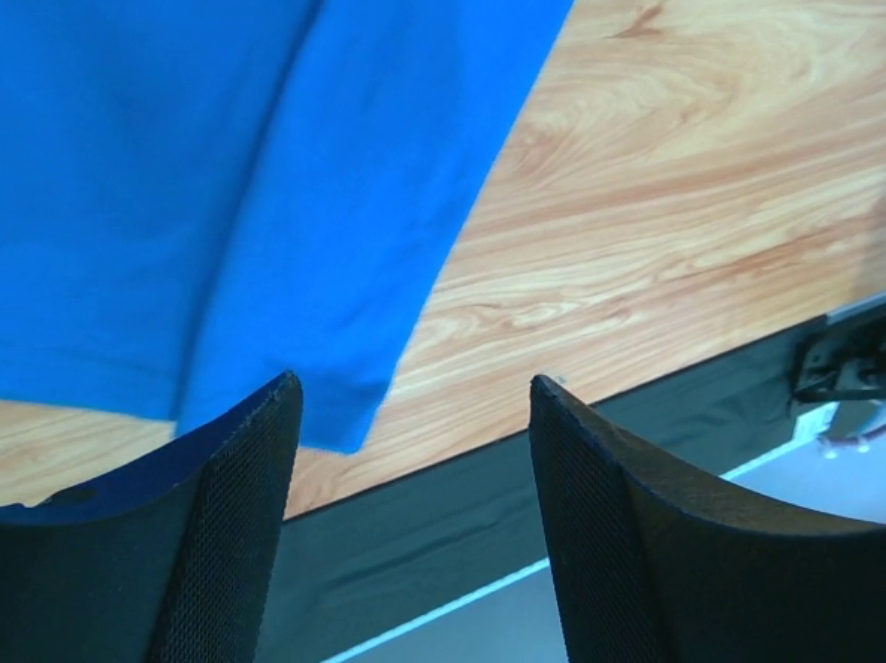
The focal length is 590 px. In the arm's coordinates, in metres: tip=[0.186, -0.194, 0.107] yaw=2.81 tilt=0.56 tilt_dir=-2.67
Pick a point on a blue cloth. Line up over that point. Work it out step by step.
Blue cloth: at (209, 162)
Going straight down, the gripper lands at: (319, 258)
Gap right in the image ~ -0.034 m
Gap up in the image ~ 0.041 m
Image right, in the arm's axes = (cos(yaw), sin(yaw)) = (cos(2.81), sin(2.81)) = (-0.946, 0.326)
Image up, in the arm's axes = (-sin(yaw), cos(yaw)) = (-0.326, -0.946)
Move = gap right * image right + gap up * image up = -0.034 * (-0.946, 0.326) + 0.041 * (-0.326, -0.946) = (0.019, -0.050) m
Goal = tip + move = (0.186, -0.194) + (0.019, -0.050) = (0.205, -0.244) m
Distance to move = sqrt(0.019**2 + (-0.050)**2) = 0.053 m
Already lined up (within 0.02 m)? 0.053 >= 0.02, so no
